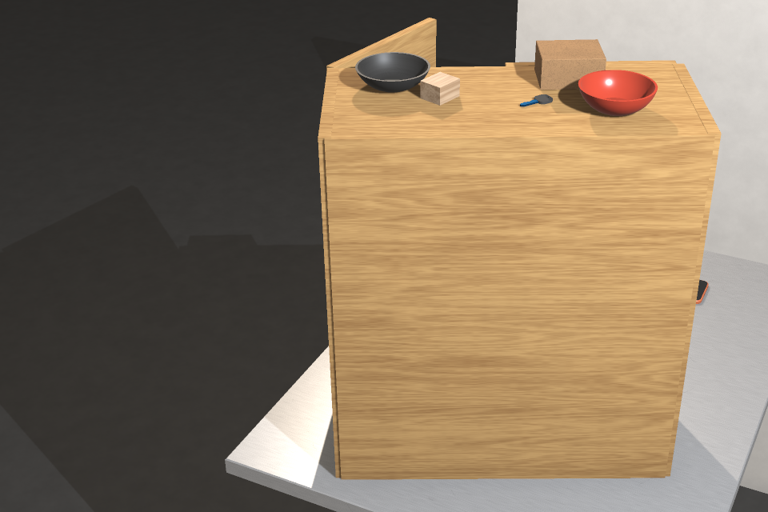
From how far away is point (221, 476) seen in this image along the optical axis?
2.968m

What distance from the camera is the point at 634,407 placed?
1.672m

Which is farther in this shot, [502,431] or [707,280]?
[707,280]

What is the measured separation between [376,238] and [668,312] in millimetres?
412

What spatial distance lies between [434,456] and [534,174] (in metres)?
0.486

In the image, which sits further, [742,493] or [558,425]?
[742,493]

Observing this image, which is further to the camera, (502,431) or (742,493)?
(742,493)

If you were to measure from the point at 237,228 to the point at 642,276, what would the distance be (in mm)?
2617

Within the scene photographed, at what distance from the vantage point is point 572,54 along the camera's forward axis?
156.0cm

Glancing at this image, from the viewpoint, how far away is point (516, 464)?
1732 mm

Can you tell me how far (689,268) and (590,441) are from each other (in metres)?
0.317

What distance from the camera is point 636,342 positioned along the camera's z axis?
63.43 inches

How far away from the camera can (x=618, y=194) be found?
1489mm

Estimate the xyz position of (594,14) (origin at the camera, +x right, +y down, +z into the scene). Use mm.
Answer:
(448, -513, 2480)

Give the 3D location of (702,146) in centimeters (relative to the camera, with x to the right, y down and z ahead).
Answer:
(39.7, -13.6, 145.2)

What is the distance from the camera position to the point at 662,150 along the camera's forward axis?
1455 millimetres

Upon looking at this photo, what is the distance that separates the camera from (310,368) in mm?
1986
